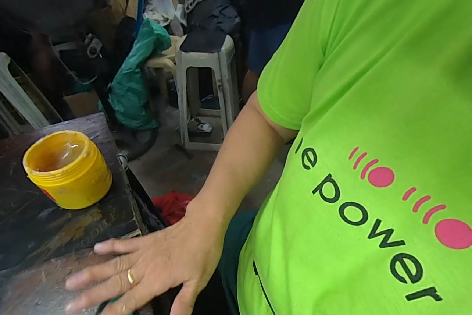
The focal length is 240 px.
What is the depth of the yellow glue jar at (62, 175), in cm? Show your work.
Edge pixels: (38, 140), (99, 201)
True span ≈ 13.2 cm
Apparent span = √((99 − 38)² + (201 − 140)²) = 86 px
Depth = focal length × true span / apparent span = 240 × 13.2 / 86 = 36.8 cm
